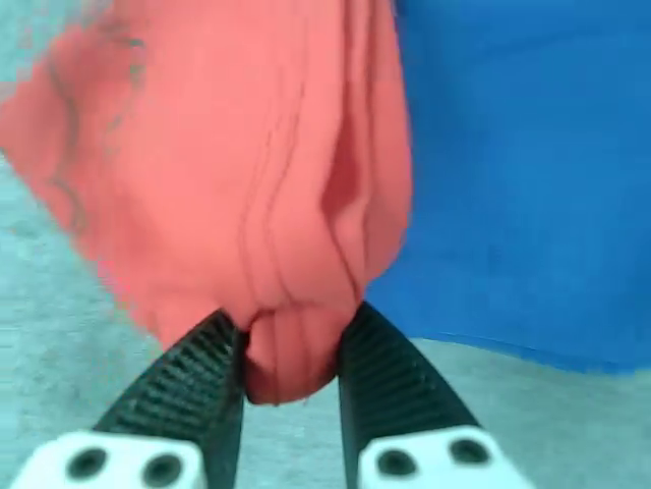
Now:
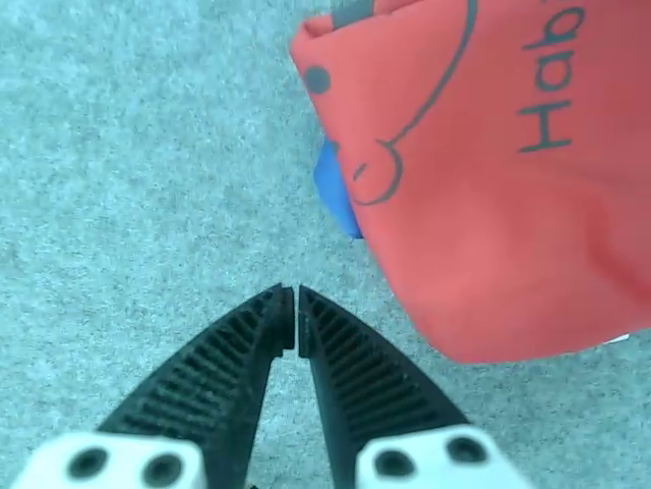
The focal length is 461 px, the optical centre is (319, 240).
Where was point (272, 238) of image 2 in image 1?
hidden
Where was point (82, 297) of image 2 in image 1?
hidden
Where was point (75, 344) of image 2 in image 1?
hidden
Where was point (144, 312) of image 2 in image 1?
hidden
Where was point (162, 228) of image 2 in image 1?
hidden
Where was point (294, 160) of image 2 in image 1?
hidden
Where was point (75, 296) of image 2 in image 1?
hidden
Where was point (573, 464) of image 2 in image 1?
out of view
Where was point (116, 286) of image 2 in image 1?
hidden
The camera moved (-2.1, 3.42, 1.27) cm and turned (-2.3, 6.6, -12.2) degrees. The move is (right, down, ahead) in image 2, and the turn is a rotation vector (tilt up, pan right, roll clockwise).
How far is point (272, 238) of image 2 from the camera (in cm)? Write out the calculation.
Same point in image 1: hidden, so can't triangulate
Depth by eye ~ 21.4 cm
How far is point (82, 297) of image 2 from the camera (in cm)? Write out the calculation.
Same point in image 1: hidden, so can't triangulate
Depth by eye ~ 22.6 cm
